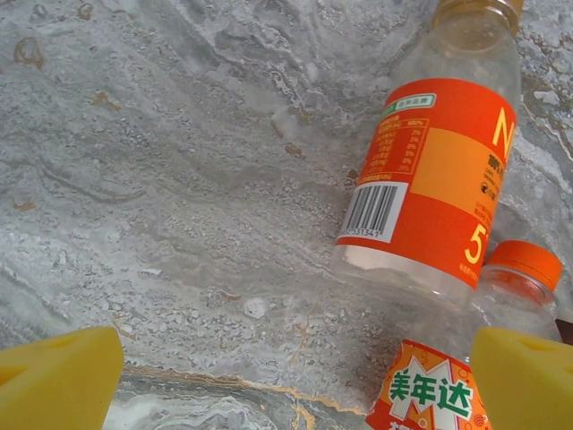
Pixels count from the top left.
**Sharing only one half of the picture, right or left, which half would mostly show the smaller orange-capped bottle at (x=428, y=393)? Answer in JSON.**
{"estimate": "right"}

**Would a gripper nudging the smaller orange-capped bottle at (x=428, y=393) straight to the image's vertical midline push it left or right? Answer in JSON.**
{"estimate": "left"}

